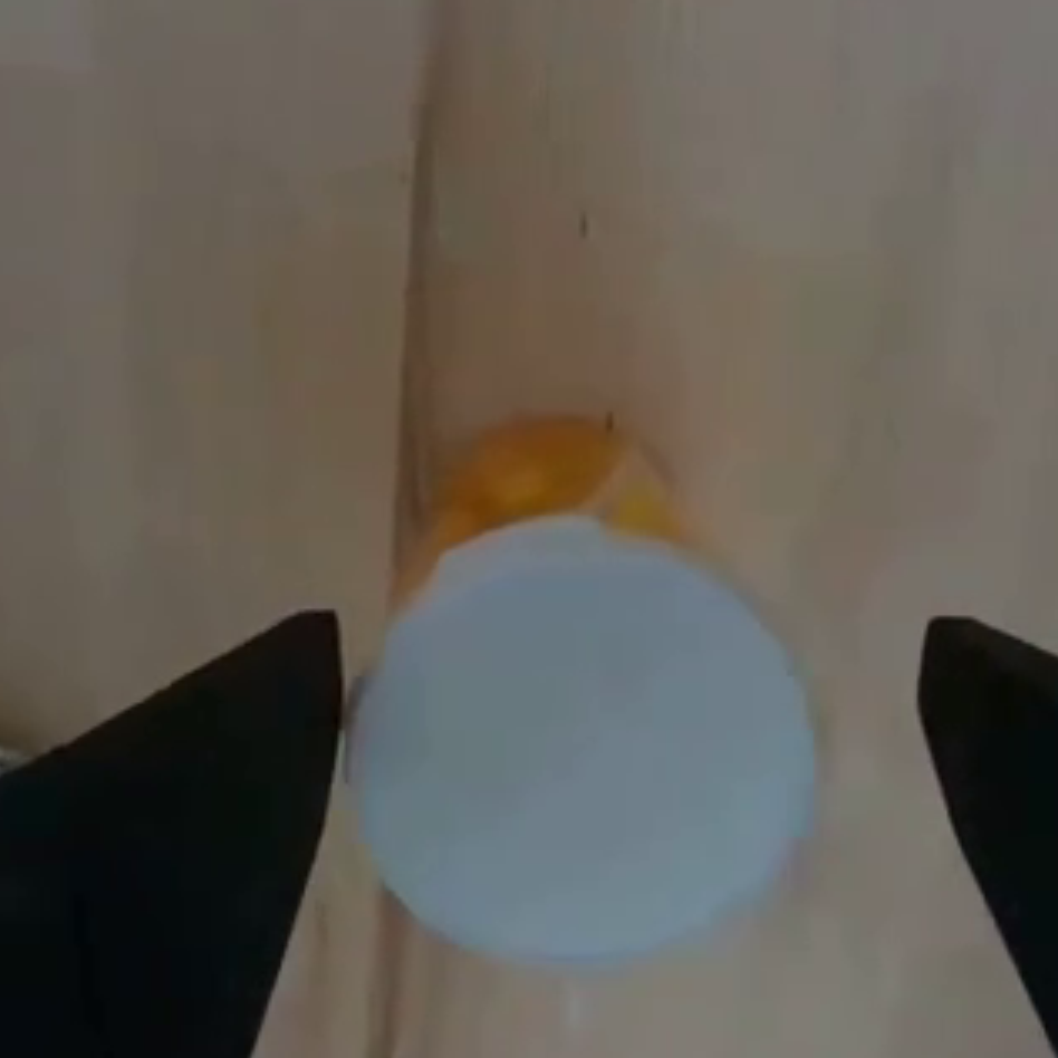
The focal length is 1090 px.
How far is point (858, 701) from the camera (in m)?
0.17
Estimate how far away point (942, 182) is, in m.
0.15
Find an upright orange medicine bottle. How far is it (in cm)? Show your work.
Position in the image: (580, 734)
Edge pixels: (368, 845), (727, 587)
Size in pixels = sqrt((727 - 368)^2 + (845 - 587)^2) = 442 px
Actual size ≈ 4.1 cm
Distance = focal length * actual size / size in pixels = 1090 * 4.1 / 442 = 10.1 cm
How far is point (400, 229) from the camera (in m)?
0.15
